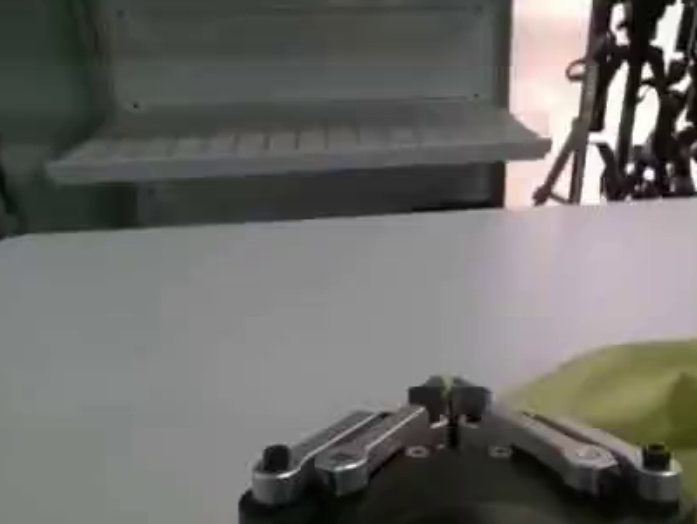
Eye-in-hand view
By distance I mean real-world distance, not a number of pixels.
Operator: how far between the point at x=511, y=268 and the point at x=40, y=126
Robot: 915 mm
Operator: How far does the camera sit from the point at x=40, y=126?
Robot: 1056 mm
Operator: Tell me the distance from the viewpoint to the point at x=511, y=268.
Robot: 483 mm
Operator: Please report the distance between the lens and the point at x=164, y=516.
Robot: 285 mm
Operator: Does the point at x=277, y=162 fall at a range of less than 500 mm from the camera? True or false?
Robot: false
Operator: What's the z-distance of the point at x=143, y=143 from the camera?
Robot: 1131 mm
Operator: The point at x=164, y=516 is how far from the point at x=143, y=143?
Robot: 961 mm
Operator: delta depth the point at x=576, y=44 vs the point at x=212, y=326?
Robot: 937 mm
